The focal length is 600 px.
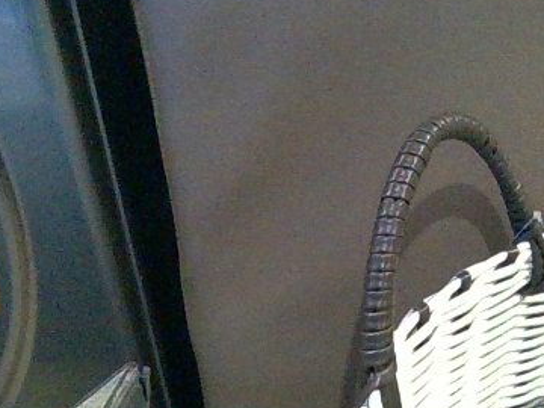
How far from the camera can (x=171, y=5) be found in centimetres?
28.2

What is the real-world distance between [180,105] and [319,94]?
2.69 inches

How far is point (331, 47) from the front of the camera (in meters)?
0.280

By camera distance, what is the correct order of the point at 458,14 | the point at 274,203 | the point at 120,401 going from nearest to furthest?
1. the point at 120,401
2. the point at 458,14
3. the point at 274,203

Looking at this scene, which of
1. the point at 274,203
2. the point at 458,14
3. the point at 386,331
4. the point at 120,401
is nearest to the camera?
the point at 120,401

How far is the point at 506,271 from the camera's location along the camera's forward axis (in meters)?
0.273

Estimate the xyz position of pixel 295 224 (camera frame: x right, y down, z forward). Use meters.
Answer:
(0.013, 0.011, 0.322)

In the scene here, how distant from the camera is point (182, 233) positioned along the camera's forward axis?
0.339m

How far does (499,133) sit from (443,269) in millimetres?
82

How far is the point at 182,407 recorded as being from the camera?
1.324 ft

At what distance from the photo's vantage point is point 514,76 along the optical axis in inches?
10.93

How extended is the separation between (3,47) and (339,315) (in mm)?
213

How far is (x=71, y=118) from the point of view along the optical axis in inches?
11.37

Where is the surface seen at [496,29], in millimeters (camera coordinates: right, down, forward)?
(102, -80, 270)

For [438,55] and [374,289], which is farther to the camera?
[438,55]

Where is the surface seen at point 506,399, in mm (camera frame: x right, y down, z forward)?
(132, 110, 323)

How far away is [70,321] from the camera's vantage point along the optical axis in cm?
33.6

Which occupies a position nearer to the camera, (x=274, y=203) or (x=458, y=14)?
(x=458, y=14)

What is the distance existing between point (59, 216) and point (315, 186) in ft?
0.421

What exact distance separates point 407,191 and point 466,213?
11.7 cm

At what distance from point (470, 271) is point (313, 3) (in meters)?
0.138

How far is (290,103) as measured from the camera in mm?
294

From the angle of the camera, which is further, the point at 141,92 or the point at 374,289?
the point at 141,92
